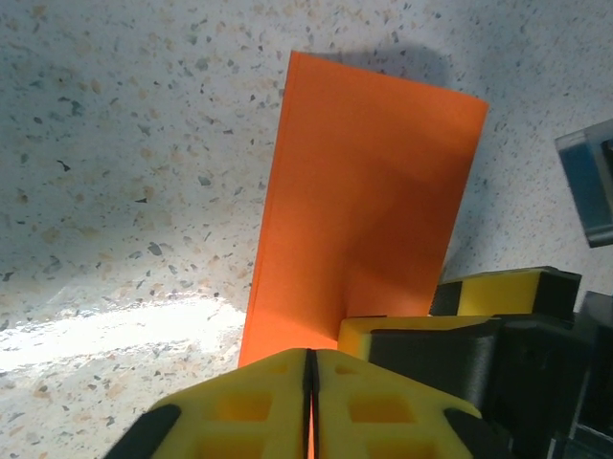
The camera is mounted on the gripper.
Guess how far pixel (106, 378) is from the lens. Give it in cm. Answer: 11.9cm
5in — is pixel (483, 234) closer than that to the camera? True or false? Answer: false
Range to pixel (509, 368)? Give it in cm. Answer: 9.8cm
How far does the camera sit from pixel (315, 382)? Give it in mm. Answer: 74mm
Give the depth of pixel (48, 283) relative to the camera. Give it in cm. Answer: 10.2cm
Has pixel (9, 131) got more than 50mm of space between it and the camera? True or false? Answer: true
